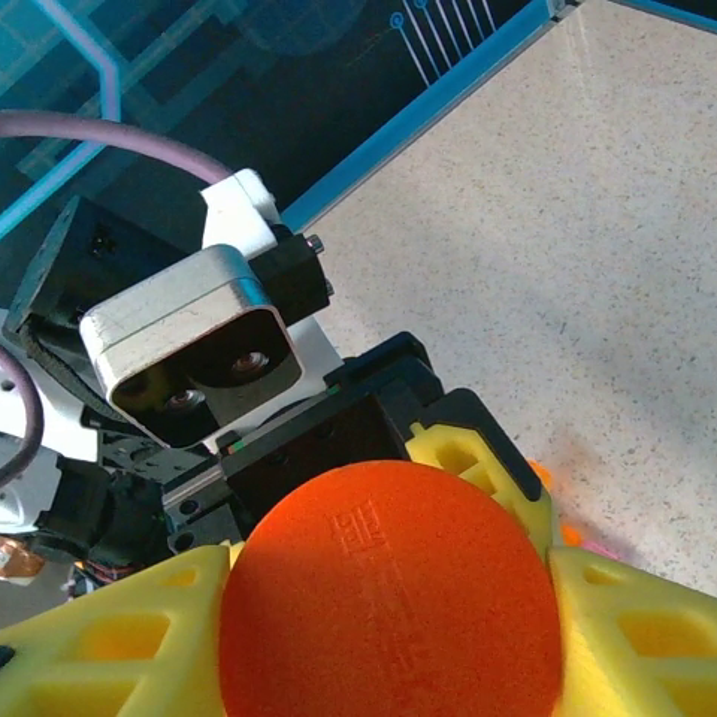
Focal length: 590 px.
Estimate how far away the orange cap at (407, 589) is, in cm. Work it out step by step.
Actual span ≈ 4.4 cm
Edges: (226, 589), (551, 589)
Apparent span = 551 - 226 = 325 px
Depth = focal length * actual span / apparent span = 590 * 4.4 / 325 = 8.0 cm
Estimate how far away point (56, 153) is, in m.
0.619
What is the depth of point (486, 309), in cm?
53.9
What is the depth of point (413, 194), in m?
0.662
